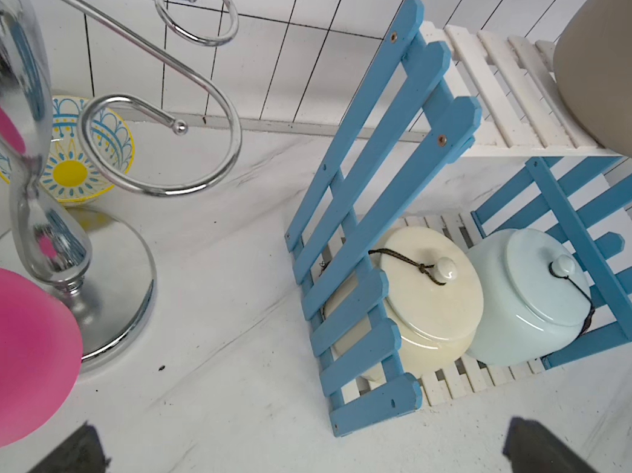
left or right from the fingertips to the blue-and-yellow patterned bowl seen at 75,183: Left.
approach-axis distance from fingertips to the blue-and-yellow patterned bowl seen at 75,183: 32.4 centimetres.
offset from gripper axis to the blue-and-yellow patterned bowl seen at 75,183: 23.1 centimetres to the left, then 7.9 centimetres down.
